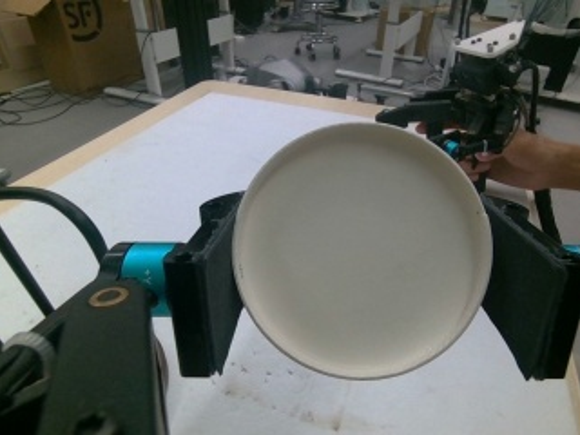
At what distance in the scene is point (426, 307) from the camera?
7.3cm

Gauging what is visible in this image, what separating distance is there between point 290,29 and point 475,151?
3818 millimetres

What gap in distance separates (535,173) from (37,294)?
0.438 meters

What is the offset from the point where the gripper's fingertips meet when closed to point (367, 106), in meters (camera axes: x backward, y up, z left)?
(-0.561, 0.201, -0.114)

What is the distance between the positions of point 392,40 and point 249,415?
261.4 centimetres

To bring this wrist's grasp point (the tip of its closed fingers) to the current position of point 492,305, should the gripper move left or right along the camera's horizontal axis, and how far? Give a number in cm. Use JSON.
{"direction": "right", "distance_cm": 2.5}

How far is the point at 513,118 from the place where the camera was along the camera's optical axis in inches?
13.41

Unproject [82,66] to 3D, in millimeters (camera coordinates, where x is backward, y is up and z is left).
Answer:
(-2264, 836, 1138)

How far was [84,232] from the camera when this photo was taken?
0.188 metres

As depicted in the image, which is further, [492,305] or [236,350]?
[236,350]

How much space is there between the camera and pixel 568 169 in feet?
1.245

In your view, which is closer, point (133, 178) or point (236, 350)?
point (236, 350)

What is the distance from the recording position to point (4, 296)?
315 millimetres

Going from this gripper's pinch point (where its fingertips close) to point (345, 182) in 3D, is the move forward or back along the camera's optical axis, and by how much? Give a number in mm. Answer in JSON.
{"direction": "back", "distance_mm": 37}

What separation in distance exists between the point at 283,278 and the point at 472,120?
1.140 feet

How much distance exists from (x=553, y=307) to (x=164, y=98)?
7.845 ft

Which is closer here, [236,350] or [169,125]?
[236,350]

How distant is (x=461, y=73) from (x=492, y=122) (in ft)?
0.194

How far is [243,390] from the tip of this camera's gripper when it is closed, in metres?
0.178

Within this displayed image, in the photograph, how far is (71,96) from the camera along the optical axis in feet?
7.640

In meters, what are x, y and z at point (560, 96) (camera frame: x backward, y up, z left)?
(-2.456, 0.806, -1.805)

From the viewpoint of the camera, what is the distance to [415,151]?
0.074 metres

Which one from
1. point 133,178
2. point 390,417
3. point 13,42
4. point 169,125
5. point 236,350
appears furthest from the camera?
point 13,42

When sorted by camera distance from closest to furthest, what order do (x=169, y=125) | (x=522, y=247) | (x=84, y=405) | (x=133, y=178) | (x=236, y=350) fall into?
(x=84, y=405)
(x=522, y=247)
(x=236, y=350)
(x=133, y=178)
(x=169, y=125)

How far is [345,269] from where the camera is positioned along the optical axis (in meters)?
0.076

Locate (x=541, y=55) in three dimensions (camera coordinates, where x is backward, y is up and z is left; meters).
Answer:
(-2.414, 1.061, -1.637)

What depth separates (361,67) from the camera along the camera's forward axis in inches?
114.08
